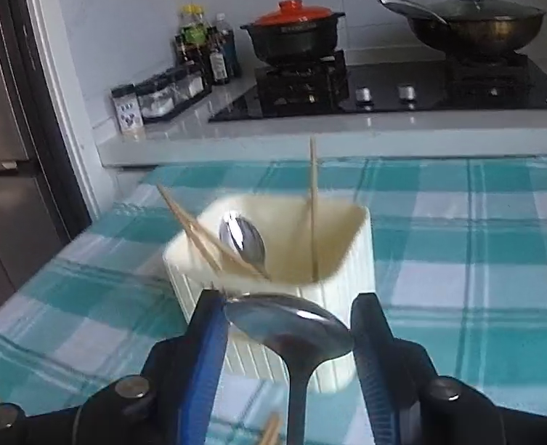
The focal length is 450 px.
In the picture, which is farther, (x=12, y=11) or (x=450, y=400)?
(x=12, y=11)

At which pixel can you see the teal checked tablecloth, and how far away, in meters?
[499,285], 0.440 meters

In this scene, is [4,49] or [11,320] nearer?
[11,320]

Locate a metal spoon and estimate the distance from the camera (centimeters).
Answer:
(288, 325), 12.3 centimeters

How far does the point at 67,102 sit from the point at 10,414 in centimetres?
93.0

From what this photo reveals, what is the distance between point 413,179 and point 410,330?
0.317 meters

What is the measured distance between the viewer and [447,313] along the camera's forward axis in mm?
427

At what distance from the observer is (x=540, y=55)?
1.027 meters

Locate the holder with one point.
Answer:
(339, 263)

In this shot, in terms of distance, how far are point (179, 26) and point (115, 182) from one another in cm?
55.9

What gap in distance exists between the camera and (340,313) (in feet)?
1.125

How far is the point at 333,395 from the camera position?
1.225ft

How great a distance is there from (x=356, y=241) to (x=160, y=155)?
2.155 feet

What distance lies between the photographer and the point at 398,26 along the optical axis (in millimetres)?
1143

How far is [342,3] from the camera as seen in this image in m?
1.162

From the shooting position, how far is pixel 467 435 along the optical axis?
0.216ft

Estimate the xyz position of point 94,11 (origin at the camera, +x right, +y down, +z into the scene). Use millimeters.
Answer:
(-424, -482, 901)

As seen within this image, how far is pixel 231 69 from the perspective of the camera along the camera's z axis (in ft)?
4.230

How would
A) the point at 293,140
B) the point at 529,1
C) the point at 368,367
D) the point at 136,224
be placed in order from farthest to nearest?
the point at 529,1 → the point at 293,140 → the point at 136,224 → the point at 368,367

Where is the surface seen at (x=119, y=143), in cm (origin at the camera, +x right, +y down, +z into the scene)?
(-34.6, -17.2, 95.0)
